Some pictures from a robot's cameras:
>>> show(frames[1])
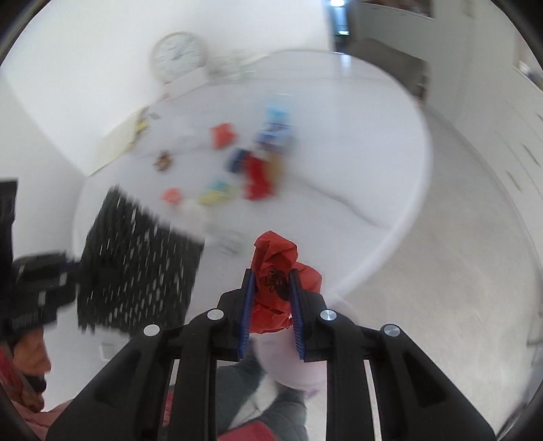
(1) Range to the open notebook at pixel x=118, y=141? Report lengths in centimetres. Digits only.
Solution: 64.0
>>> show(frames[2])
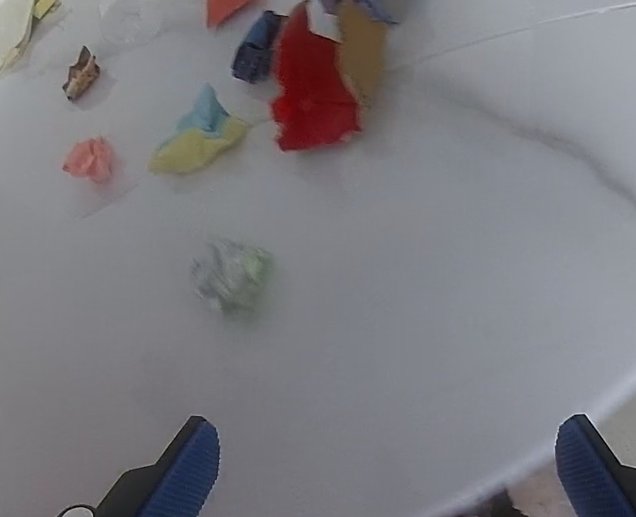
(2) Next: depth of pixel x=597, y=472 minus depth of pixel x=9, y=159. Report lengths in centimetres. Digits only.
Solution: -35.4
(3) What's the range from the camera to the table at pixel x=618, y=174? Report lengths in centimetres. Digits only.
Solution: 19.6
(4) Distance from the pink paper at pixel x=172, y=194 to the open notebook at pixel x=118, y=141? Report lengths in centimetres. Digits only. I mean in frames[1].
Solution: 56.3
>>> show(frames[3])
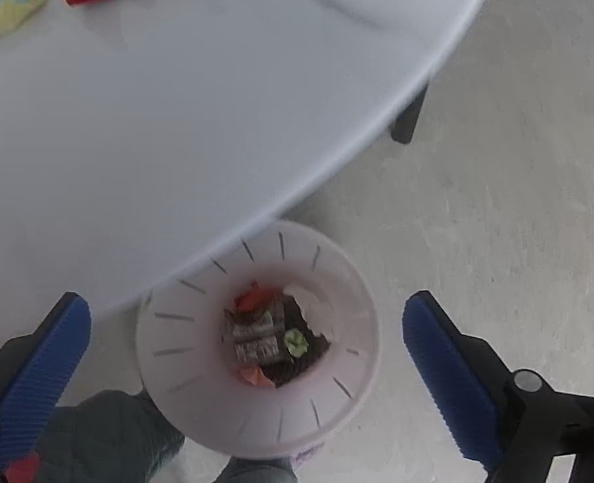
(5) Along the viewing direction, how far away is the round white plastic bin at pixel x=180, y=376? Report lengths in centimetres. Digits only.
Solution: 45.5
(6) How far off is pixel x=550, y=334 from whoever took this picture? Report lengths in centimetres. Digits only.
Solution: 86.9
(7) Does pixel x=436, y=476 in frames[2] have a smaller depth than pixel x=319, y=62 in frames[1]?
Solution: Yes
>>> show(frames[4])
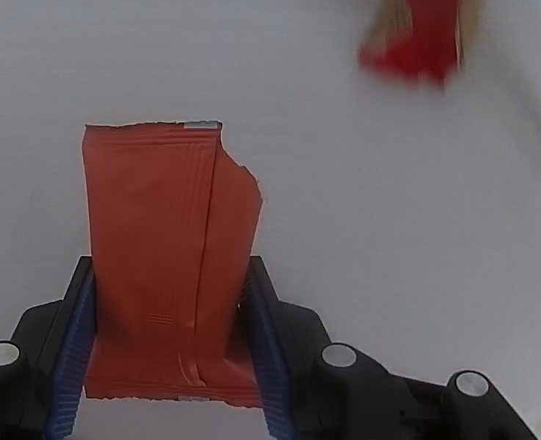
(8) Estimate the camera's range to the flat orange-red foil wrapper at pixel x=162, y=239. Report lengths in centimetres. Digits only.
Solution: 11.0
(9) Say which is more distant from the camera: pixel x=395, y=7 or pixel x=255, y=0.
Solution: pixel x=255, y=0
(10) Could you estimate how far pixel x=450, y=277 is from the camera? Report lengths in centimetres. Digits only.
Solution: 20.8
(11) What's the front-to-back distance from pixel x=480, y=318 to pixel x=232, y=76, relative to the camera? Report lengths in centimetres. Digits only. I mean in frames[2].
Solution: 13.0
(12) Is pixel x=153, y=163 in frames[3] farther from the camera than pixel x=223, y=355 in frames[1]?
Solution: Yes
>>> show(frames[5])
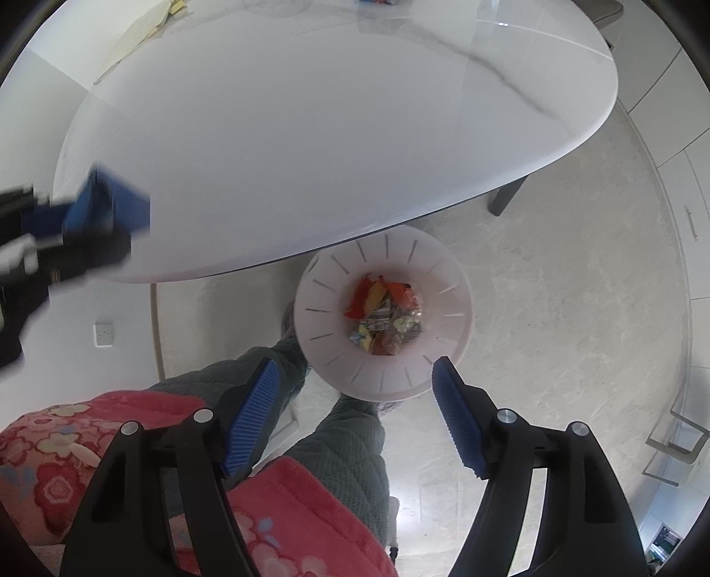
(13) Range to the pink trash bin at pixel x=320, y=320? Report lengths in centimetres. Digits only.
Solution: 45.7
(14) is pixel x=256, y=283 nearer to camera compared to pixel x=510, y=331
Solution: No
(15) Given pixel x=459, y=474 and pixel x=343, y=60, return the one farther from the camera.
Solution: pixel x=459, y=474
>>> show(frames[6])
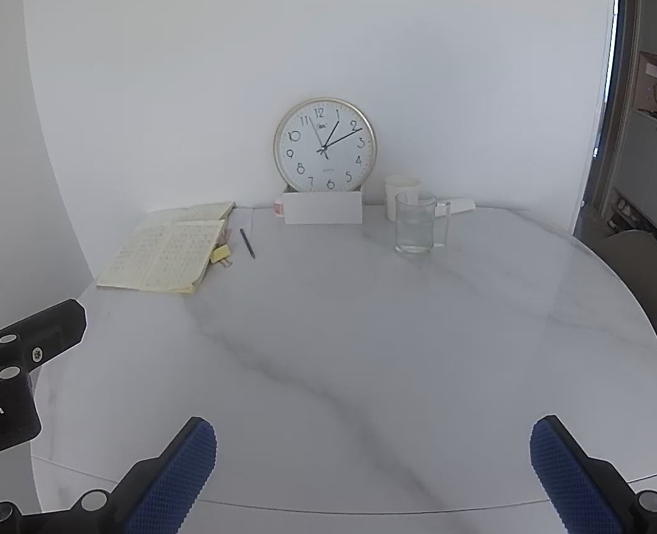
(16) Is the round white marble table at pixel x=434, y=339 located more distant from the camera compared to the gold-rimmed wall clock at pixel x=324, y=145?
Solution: No
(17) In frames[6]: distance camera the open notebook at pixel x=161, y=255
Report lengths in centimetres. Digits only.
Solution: 83.7
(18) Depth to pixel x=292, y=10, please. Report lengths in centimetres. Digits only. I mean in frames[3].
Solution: 20.9
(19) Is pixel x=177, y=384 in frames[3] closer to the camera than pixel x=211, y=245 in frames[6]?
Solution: Yes
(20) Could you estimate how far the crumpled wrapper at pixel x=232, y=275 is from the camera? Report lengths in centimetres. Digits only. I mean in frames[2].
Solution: 24.0
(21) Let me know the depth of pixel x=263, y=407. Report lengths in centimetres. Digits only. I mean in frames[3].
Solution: 51.3
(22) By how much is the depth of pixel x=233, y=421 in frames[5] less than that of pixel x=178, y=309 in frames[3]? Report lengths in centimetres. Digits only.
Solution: 40.5
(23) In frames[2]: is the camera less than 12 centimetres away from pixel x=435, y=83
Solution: No
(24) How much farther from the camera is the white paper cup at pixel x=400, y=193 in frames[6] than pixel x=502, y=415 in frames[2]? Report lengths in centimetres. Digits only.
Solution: 61.3
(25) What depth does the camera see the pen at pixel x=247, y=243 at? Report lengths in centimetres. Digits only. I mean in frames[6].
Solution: 90.1
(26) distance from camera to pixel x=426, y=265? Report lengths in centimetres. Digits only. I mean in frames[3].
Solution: 91.9
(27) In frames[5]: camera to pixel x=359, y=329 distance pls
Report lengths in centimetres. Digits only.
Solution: 57.3
